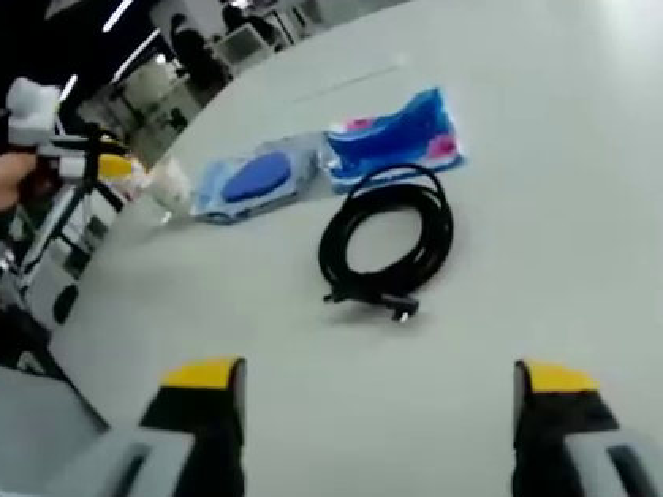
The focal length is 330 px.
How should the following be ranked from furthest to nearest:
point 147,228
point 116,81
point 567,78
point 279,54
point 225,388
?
1. point 116,81
2. point 279,54
3. point 147,228
4. point 567,78
5. point 225,388

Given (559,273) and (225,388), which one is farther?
(559,273)

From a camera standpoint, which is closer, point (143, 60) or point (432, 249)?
point (432, 249)

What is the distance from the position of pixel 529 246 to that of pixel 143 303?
43.0cm

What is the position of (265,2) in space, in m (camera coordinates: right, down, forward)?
(-0.841, -2.681, 2.890)

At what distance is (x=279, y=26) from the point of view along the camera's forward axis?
3.054m

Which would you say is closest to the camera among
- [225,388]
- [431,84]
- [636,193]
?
[225,388]

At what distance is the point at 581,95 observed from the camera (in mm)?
228

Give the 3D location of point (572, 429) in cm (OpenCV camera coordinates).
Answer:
(5.7, 4.8, 5.7)

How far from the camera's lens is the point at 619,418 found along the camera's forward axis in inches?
3.81

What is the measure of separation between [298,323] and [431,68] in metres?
0.382

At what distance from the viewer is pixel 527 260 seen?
0.177 m

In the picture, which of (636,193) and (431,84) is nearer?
(636,193)

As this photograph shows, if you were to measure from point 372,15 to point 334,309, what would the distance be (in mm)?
1009

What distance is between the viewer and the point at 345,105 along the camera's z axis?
44.3 centimetres

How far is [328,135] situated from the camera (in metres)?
0.328

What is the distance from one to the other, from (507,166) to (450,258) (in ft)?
0.311

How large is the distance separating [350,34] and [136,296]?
817 millimetres

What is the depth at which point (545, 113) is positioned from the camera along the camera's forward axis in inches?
9.50

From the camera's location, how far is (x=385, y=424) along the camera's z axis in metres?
0.163

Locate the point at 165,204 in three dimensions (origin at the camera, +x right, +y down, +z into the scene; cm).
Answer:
(-25.3, -6.0, 45.4)

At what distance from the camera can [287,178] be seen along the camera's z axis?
1.195ft

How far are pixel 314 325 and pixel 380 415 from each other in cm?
8.4
